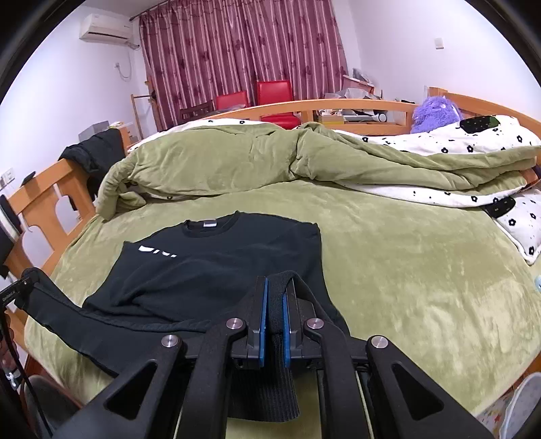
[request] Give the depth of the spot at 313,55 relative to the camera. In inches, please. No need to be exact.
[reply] Approximately 68 inches.
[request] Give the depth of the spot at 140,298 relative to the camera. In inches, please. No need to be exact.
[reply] Approximately 13 inches.
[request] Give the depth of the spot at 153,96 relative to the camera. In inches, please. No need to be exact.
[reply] Approximately 74 inches.
